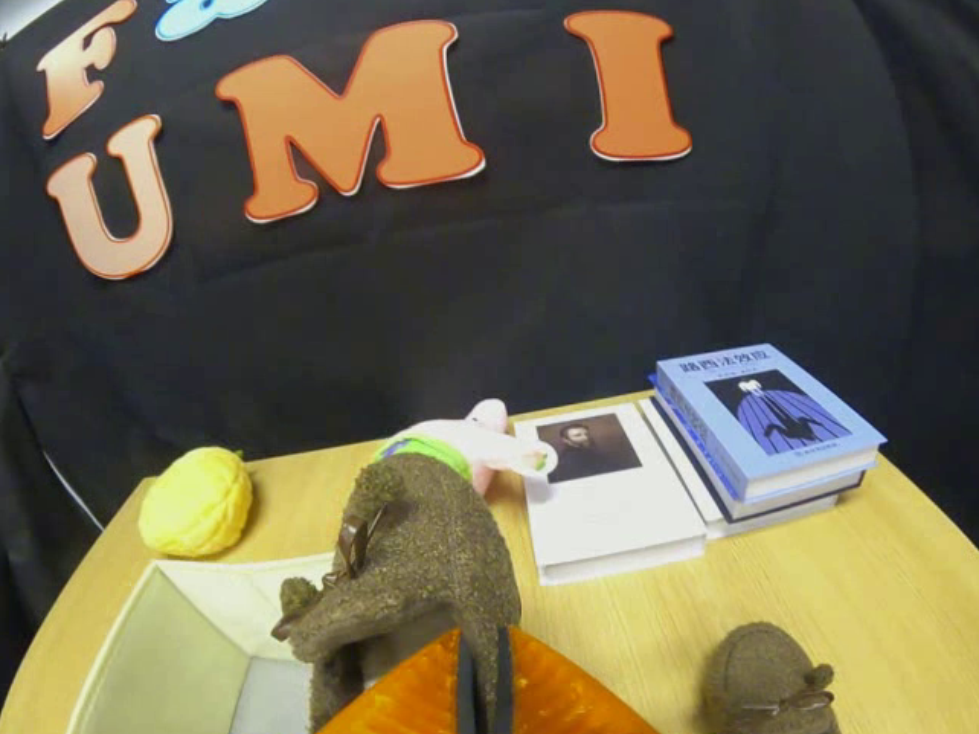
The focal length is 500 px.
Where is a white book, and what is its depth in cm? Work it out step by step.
Position in the image: (607, 495)
Edges: (526, 504), (679, 476)
Size in the image = √((679 - 526)² + (504 - 476)²) = 156 px
Physical size ≈ 16.0 cm
Distance = focal length · physical size / size in the image = 500 · 16.0 / 156 = 51.3 cm
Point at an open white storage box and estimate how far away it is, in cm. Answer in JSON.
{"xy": [168, 693], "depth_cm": 26.7}
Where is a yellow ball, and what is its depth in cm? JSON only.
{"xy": [197, 501], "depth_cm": 54.0}
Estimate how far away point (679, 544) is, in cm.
41.5
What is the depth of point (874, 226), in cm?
62.1
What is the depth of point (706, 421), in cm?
44.6
